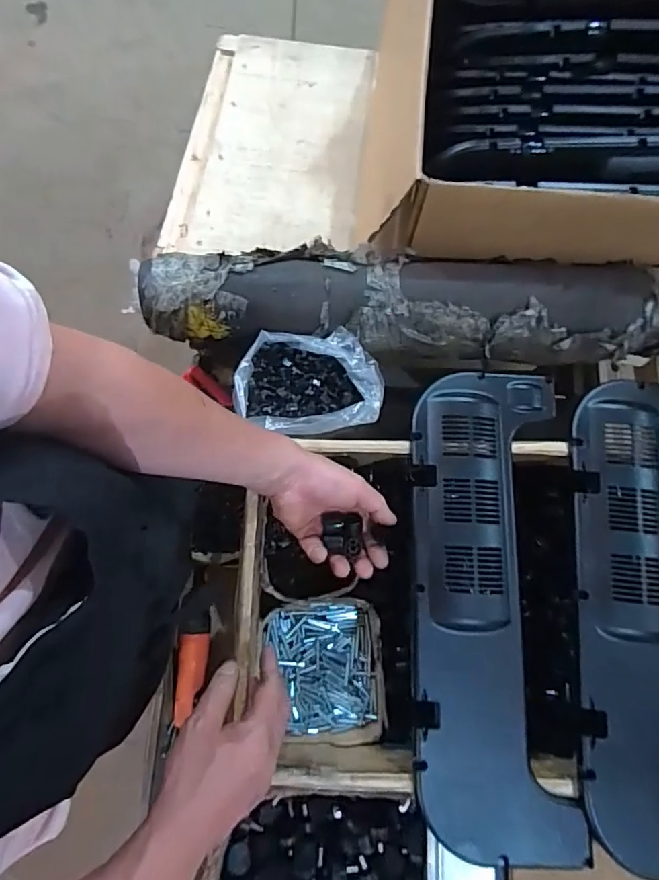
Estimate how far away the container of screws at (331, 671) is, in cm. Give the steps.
Edges: (323, 600), (323, 743)
Physical size ≈ 17.6 cm
Size in the image = 743 - 600 = 143 px
Focal length ≈ 520 px
Distance = focal length * physical size / size in the image = 520 * 17.6 / 143 = 64.0 cm
